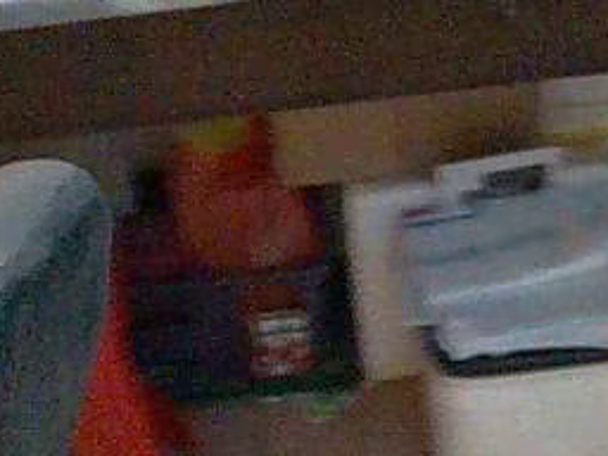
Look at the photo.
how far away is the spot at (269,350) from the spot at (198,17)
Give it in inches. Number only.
30.9
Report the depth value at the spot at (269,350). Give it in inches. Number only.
48.1
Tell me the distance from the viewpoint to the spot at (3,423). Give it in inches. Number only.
2.8
